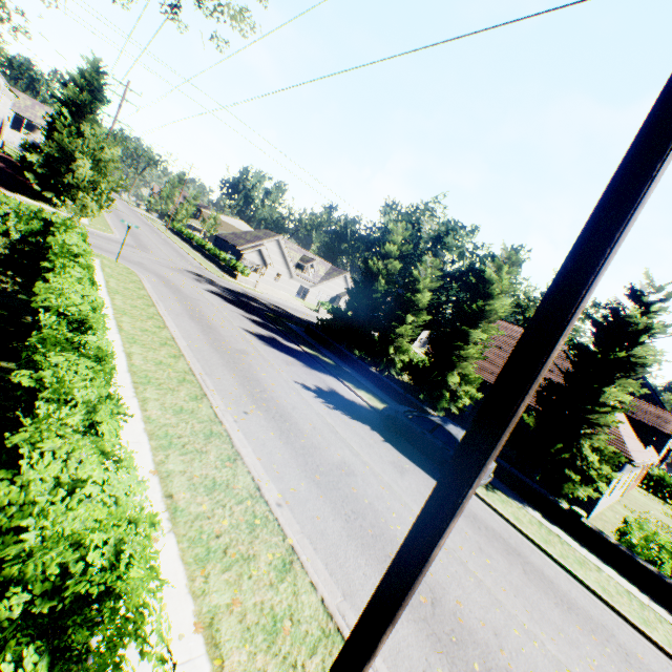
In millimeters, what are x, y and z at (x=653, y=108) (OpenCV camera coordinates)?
(1699, -1216, 1797)

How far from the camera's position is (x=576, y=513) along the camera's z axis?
12.9 meters

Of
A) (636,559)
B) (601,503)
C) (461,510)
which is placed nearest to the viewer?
(461,510)

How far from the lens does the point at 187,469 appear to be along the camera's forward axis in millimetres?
6602

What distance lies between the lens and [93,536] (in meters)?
2.86

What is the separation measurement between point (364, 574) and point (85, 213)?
2181 centimetres

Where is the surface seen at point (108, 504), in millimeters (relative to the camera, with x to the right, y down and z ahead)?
(-2139, 1586, 3162)

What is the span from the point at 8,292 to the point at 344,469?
1160cm

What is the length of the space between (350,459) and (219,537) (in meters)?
5.47

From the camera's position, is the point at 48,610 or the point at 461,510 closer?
the point at 461,510

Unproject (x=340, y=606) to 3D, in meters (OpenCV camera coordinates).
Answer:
(0.08, 4.40, 5.47)

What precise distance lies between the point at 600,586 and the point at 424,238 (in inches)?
1108

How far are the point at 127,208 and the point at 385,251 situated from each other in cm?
6795

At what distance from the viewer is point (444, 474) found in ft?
6.86

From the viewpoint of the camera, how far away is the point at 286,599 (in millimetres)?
5023

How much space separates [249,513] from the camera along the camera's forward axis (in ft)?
20.6

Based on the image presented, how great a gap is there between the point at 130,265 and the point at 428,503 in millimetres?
24476

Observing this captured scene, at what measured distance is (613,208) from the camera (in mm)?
1792

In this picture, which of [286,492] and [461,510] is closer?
[461,510]

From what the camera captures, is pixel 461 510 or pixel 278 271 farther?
pixel 278 271

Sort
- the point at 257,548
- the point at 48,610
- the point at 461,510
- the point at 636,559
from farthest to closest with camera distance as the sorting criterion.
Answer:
the point at 636,559 → the point at 257,548 → the point at 48,610 → the point at 461,510

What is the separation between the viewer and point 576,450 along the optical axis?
1407 cm

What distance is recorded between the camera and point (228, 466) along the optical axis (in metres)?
7.26
